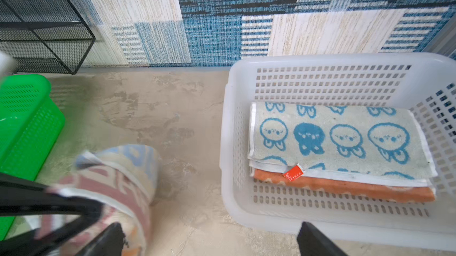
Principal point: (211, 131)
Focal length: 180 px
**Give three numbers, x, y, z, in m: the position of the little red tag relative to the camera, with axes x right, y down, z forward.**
(0.134, 0.061, 0.288)

